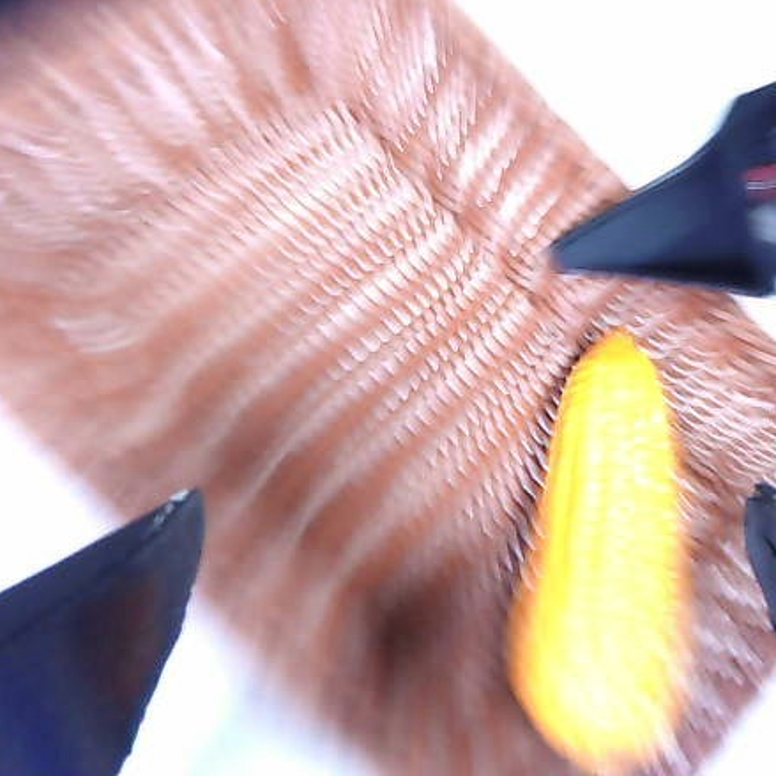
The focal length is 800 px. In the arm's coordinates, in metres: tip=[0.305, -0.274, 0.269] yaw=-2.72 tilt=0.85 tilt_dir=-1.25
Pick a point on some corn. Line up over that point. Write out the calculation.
Corn: at (600, 603)
Going straight down, the gripper lands at: (426, 676)
Offset right in the picture ≈ 0.051 m
Offset up in the picture ≈ 0.016 m
Picture right, in the arm's axes = (cos(yaw), sin(yaw)) = (cos(-2.72), sin(-2.72)) = (-0.912, -0.409)
Picture up, in the arm's axes = (-sin(yaw), cos(yaw)) = (0.409, -0.912)
Move = offset right × picture right + offset up × picture up = 0.051 × (-0.912, -0.409) + 0.016 × (0.409, -0.912) = (-0.040, -0.035) m
Target = tip + move = (0.305, -0.274) + (-0.040, -0.035) = (0.265, -0.309) m
Length of the move = √((-0.040)² + (-0.035)²) = 0.053 m
Lined up before the move (within 0.02 m)? 0.053 ≥ 0.02, so no
